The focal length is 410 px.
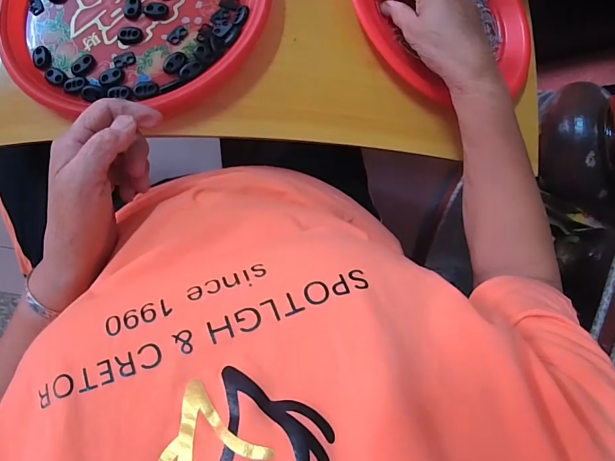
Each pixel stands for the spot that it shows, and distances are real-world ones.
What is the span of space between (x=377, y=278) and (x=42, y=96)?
0.964 feet

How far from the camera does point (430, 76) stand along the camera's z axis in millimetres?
376

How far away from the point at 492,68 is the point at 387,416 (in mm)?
300

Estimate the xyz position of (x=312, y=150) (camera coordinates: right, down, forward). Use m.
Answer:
(0.006, -0.088, 0.443)

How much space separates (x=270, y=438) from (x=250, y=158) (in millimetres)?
374

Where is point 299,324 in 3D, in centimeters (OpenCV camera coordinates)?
(-0.3, 4.2, 18.2)

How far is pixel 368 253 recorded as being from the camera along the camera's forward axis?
0.223 metres

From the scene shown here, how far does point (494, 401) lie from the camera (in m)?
0.153

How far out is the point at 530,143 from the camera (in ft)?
1.458

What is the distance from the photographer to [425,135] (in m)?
0.400

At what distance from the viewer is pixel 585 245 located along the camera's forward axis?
0.976m

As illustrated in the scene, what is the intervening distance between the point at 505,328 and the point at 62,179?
26.3 cm

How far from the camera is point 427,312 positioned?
190 millimetres

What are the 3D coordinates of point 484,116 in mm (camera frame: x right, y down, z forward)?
(150, -100, 319)

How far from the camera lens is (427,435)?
0.144 metres

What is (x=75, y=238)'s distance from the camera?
0.228 metres
